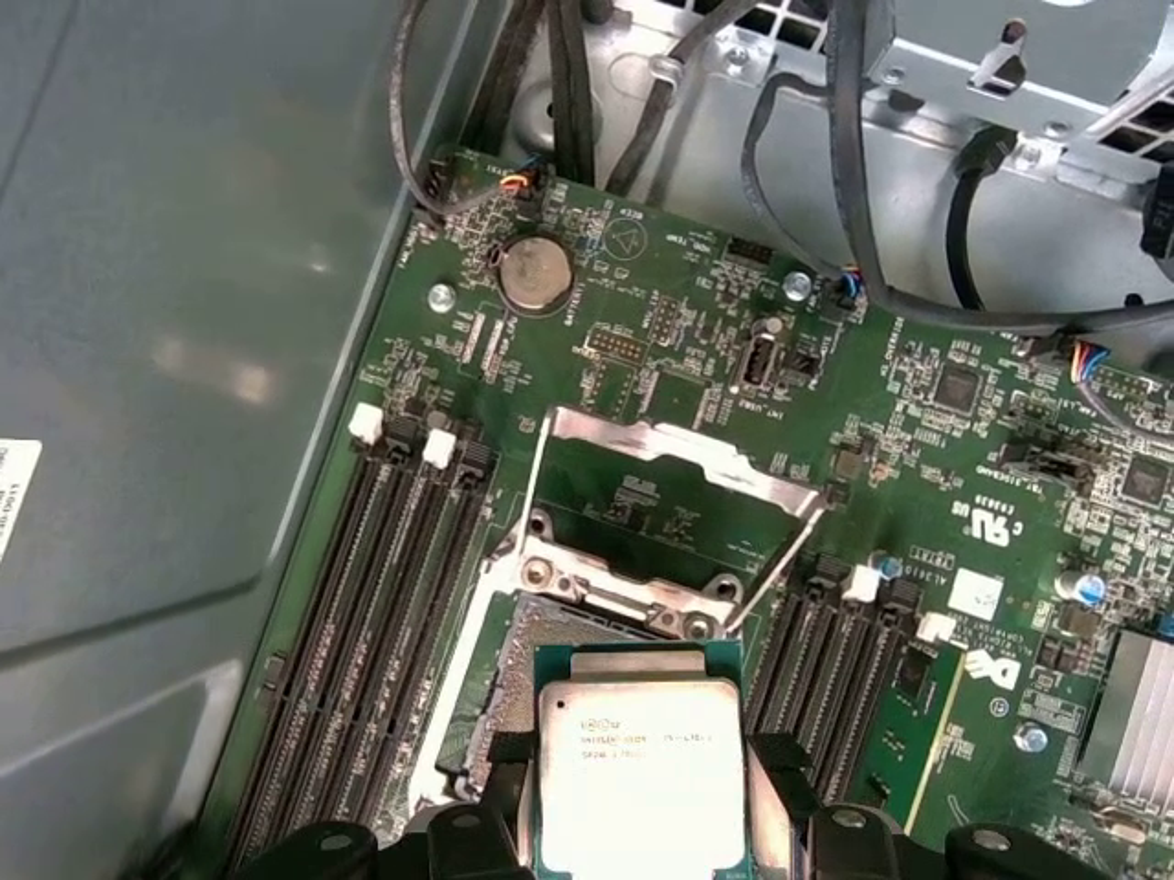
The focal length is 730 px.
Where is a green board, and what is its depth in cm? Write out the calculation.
Location: (646, 343)
Edge pixels: (415, 224), (1103, 676)
Apparent size = sqrt((1103 - 415)**2 + (676 - 224)**2) = 823 px
Physical size ~ 23.2 cm
Depth = focal length * physical size / apparent size = 730 * 23.2 / 823 = 20.6 cm
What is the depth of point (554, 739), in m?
0.14
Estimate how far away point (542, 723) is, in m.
0.15
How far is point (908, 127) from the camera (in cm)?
22.0
